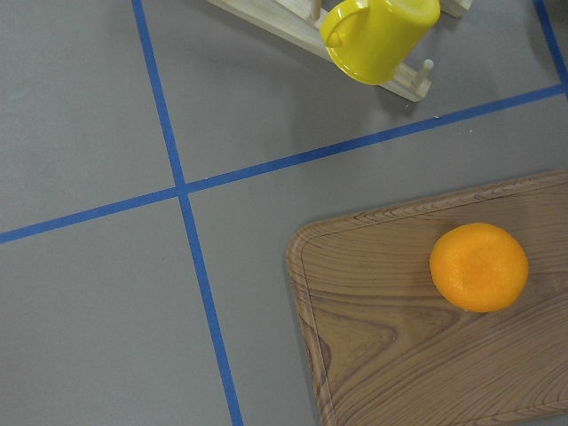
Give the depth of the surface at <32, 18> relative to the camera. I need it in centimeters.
43.9 cm

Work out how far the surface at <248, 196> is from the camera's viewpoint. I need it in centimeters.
41.3 cm

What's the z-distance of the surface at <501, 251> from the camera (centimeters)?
34.5 cm

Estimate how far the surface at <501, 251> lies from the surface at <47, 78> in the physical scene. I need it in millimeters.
473 mm

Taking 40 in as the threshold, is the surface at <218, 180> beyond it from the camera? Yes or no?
No

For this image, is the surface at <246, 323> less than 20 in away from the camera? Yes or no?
Yes

